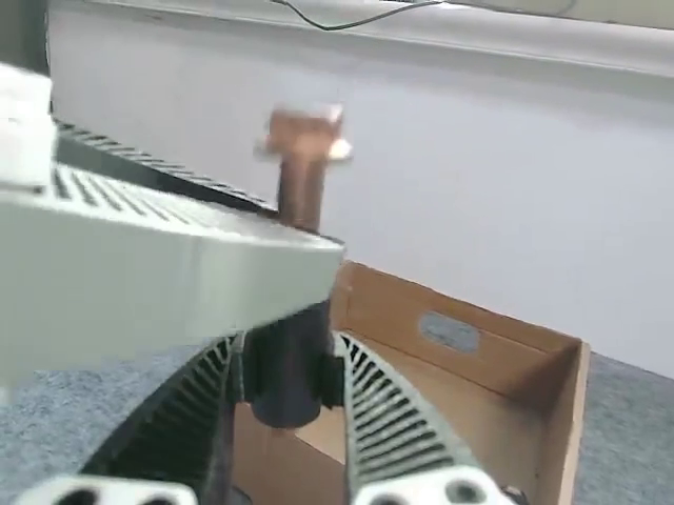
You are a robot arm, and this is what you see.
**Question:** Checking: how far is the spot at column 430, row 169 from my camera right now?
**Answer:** Around 48.7 centimetres

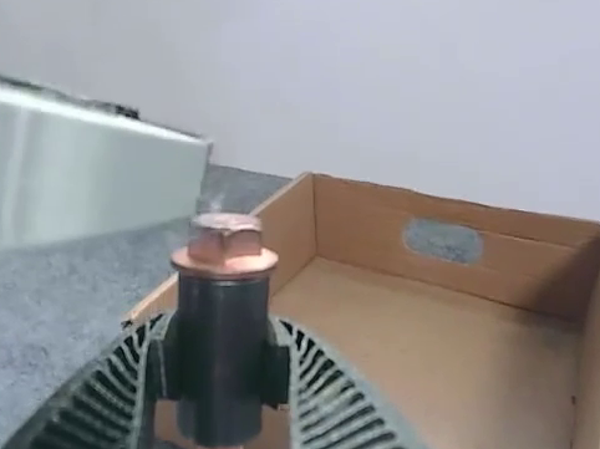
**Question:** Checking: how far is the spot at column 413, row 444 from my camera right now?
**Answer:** Around 8.6 centimetres

